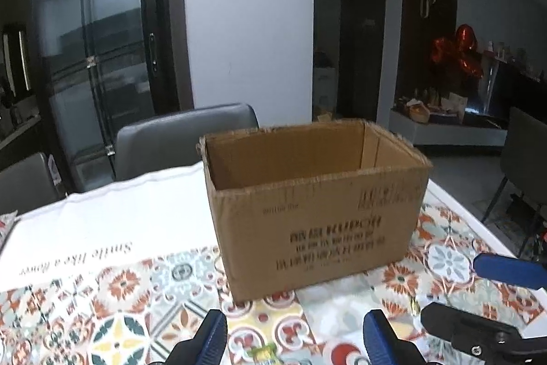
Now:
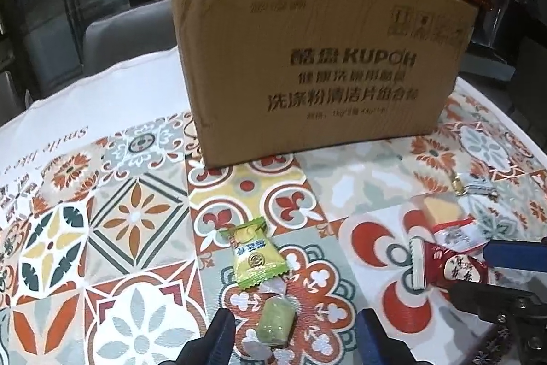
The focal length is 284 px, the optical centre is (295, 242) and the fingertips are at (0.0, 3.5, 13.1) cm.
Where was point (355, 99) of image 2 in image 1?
[336, 254]
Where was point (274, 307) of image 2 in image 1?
out of view
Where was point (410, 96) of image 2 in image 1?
[379, 242]
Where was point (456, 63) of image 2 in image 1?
[416, 209]
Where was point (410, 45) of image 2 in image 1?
[376, 211]
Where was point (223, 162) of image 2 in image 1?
[245, 298]
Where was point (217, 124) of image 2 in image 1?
[242, 279]
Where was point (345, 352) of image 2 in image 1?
out of view
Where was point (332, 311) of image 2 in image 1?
out of view
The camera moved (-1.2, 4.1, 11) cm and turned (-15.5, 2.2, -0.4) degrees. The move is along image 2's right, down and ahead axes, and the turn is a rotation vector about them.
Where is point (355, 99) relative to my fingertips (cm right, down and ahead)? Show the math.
Same point in image 1: (336, 254)
Lens distortion: too large to triangulate
Depth ≈ 19.8 cm
Right of the camera ≈ 4.7 cm
Down from the camera ≈ -11.2 cm
From the fingertips = (right, down, depth) − fingertips = (4.7, -11.2, 19.8) − (0.0, 3.5, 13.1) = (4.7, -14.7, 6.7) cm
Between the fingers? no
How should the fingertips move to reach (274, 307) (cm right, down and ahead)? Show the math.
Same point in image 1: out of view, so can't triangulate
Depth ≈ 15.0 cm
Right of the camera = (x − centre x) × depth / focal length = (274 − 295) × 15.0 / 284 = -1.1 cm
Down from the camera = (y − centre y) × depth / focal length = (307 − 242) × 15.0 / 284 = 3.4 cm
From the fingertips = (right, down, depth) − fingertips = (-1.1, 3.4, 15.0) − (0.0, 3.5, 13.1) = (-1.1, -0.1, 1.9) cm
Between the fingers? no
